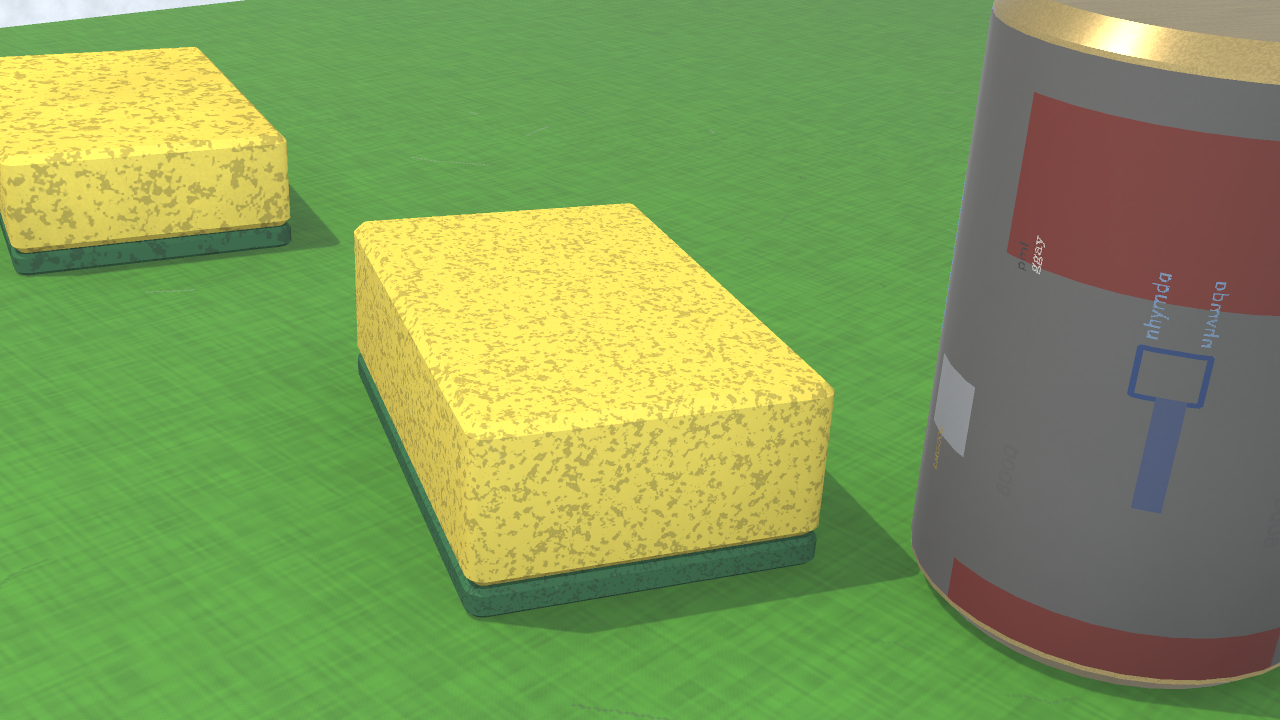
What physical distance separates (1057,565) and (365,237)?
0.164 meters

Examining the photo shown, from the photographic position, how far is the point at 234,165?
15.57 inches

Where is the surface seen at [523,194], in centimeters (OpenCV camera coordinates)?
(-3.8, -5.4, 46.7)

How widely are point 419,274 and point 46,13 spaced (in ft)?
9.135

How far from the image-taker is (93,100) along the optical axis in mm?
421

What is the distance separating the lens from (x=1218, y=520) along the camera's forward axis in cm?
22.7

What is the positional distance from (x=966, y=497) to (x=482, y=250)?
0.393 ft

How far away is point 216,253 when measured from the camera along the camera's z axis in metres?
0.404

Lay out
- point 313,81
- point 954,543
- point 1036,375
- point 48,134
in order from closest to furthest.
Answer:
point 1036,375
point 954,543
point 48,134
point 313,81

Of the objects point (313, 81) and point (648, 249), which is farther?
point (313, 81)

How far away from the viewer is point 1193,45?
0.664ft

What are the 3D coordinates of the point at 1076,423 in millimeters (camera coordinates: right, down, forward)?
(69, 10, 228)

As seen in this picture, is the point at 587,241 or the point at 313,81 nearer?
the point at 587,241

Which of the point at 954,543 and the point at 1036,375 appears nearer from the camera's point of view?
the point at 1036,375

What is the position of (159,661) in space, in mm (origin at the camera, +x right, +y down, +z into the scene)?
(-79, 50, 237)

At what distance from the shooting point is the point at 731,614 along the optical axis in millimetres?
259

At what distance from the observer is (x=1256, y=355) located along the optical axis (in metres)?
0.215

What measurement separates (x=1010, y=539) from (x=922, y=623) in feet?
0.088

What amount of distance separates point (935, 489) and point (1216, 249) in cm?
7.1

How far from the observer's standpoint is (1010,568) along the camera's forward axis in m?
0.244

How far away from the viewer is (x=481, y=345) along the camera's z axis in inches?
10.50

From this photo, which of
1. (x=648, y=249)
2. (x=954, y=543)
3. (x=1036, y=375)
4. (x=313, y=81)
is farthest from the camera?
(x=313, y=81)

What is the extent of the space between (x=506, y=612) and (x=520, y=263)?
0.083 meters
